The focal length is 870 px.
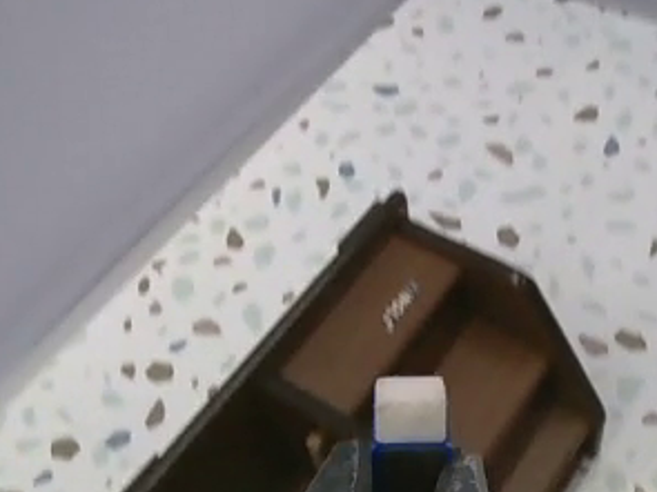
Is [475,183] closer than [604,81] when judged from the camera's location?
Yes

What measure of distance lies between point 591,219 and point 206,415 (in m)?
0.32

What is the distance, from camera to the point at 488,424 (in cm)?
39.1

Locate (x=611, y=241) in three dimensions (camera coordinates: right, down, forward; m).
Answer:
(0.185, -0.004, 0.553)

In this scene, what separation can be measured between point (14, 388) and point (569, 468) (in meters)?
0.35

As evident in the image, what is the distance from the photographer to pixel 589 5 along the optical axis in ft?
2.35

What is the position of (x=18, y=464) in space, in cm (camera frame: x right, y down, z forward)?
(-18.2, 13.1, 53.6)

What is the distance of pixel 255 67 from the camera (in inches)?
27.55

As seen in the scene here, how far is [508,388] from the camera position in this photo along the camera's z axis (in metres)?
0.40

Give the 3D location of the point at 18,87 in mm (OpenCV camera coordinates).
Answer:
(-177, -90, 543)

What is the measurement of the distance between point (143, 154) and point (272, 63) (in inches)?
5.46

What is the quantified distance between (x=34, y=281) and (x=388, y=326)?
0.30 meters

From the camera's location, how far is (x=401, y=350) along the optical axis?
379 mm

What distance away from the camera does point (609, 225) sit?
1.842 feet

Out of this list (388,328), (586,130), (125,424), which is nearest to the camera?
(388,328)

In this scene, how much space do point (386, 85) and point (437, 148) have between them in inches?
3.35

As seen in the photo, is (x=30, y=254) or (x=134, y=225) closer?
(x=30, y=254)

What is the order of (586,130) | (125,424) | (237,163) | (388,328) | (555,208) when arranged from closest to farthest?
(388,328) → (125,424) → (555,208) → (586,130) → (237,163)

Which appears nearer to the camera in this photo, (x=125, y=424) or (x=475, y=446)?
(x=475, y=446)

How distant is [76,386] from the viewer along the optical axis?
56.5cm

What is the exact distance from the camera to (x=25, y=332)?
1.981ft

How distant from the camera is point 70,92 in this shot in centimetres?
57.3

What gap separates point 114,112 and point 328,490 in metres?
0.52
